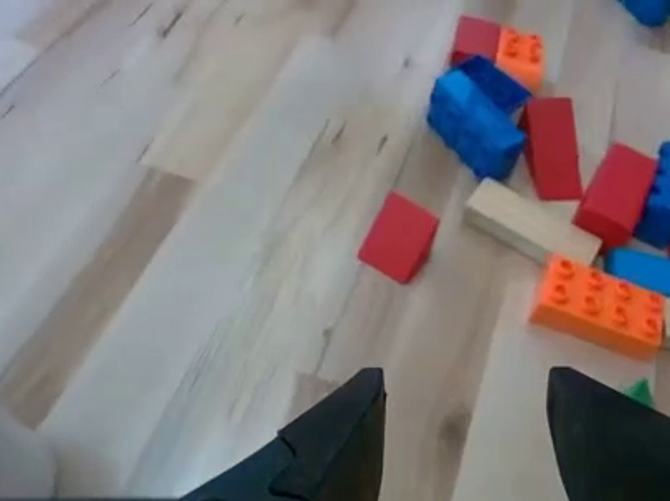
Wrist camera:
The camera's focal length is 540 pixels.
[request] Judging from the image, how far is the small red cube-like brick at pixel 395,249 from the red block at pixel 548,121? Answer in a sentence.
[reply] Taking depth into account, the small red cube-like brick at pixel 395,249 and the red block at pixel 548,121 are 13.5cm apart.
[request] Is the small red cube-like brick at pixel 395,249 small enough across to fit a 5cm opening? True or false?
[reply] True
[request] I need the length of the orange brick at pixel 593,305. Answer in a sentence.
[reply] In real life, the orange brick at pixel 593,305 is about 6.5cm long.
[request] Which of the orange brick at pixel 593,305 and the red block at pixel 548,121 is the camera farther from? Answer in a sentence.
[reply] Between the red block at pixel 548,121 and the orange brick at pixel 593,305, the one that lies farther from the camera is the red block.
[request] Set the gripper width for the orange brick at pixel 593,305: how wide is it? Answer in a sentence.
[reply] A grasp on the orange brick at pixel 593,305 requires a jaw opening of about 3.5cm.
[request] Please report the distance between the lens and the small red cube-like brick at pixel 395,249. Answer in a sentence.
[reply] The small red cube-like brick at pixel 395,249 appears at a camera distance of 28.1cm.
